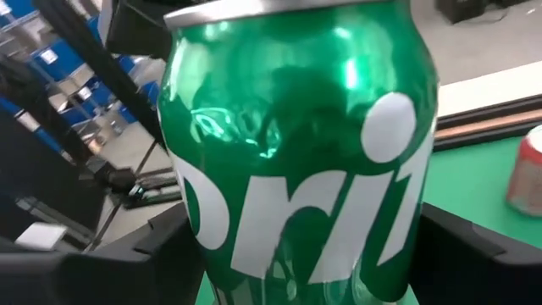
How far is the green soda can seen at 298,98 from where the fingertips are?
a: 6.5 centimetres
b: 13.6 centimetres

a

